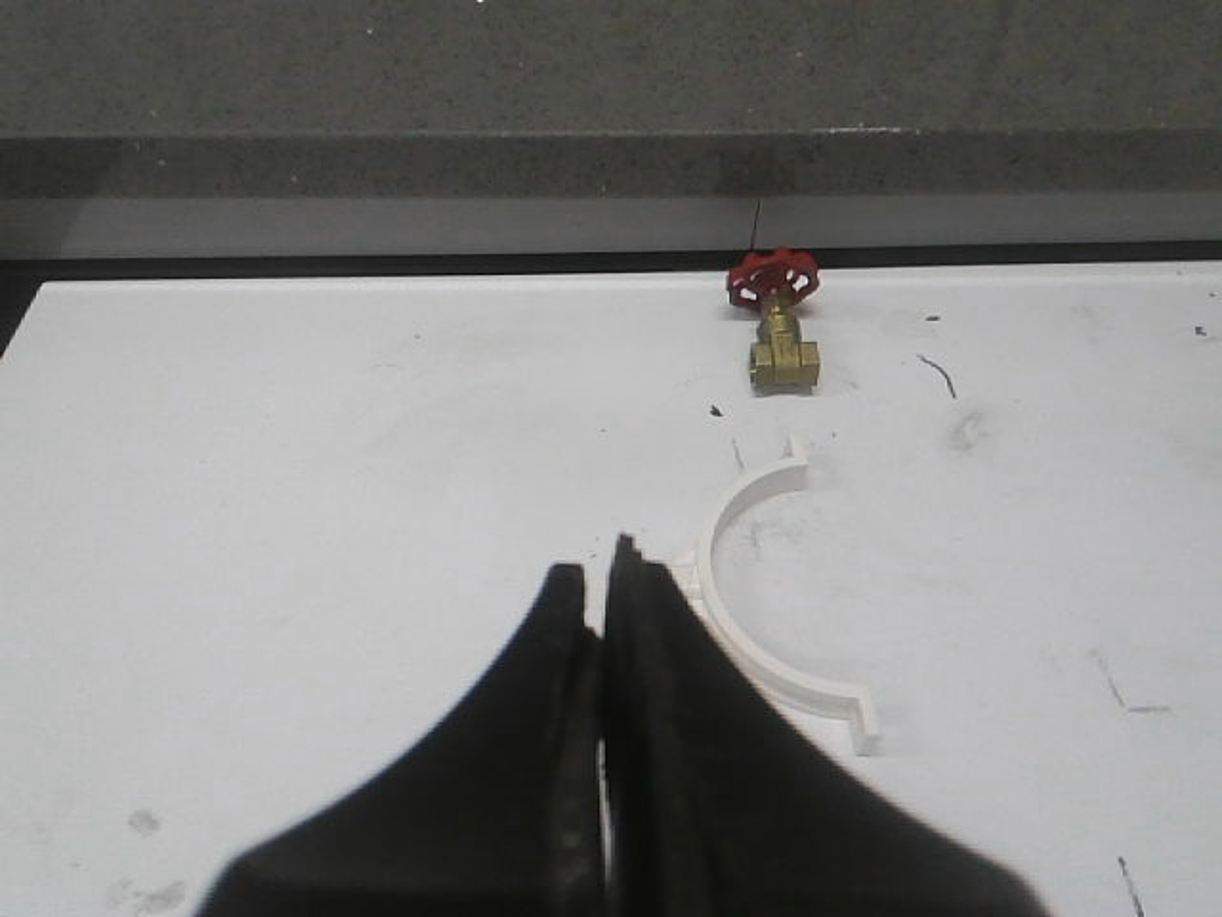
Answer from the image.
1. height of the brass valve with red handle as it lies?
roughly 44 millimetres
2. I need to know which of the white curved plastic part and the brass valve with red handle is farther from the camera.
the brass valve with red handle
